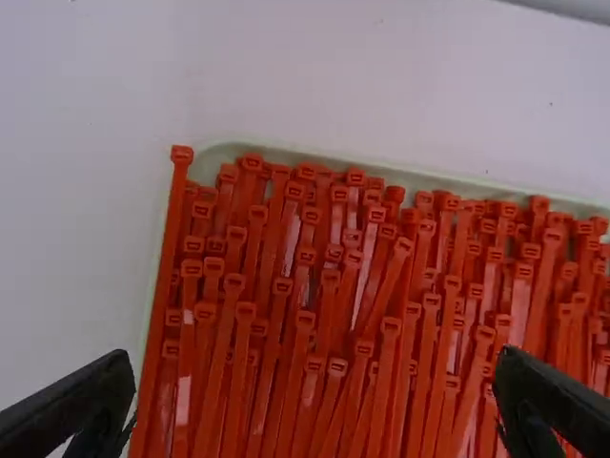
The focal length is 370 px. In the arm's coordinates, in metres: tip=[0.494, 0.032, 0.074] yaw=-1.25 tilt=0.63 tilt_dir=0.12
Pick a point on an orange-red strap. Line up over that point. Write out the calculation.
Orange-red strap: pixel (183, 155)
Where the gripper would land: (289, 332)
Error right in the picture: about -0.051 m
Error up in the picture: about 0.082 m
Picture right, in the arm's axes = (cos(yaw), sin(yaw)) = (cos(-1.25), sin(-1.25)) = (0.315, -0.949)
Picture up, in the arm's axes = (-sin(yaw), cos(yaw)) = (0.949, 0.315)
Move = error right * picture right + error up * picture up = -0.051 * (0.315, -0.949) + 0.082 * (0.949, 0.315) = (0.062, 0.074) m
Target = tip + move = (0.494, 0.032) + (0.062, 0.074) = (0.556, 0.106) m
Distance to move = sqrt(0.062^2 + 0.074^2) = 0.097 m
Lined up before the move (within 0.02 m)? 0.097 >= 0.02, so no
